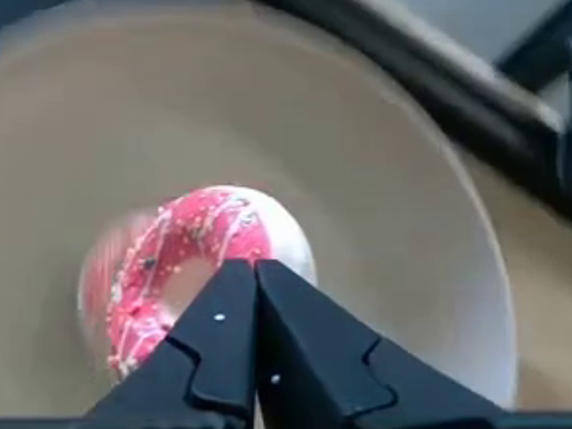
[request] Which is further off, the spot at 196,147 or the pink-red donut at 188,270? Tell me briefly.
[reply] My answer is the spot at 196,147.
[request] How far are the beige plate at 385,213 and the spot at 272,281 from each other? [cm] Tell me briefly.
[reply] It comes to 13.9 centimeters.
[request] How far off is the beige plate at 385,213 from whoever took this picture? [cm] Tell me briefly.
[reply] 22.9 centimeters, roughly.
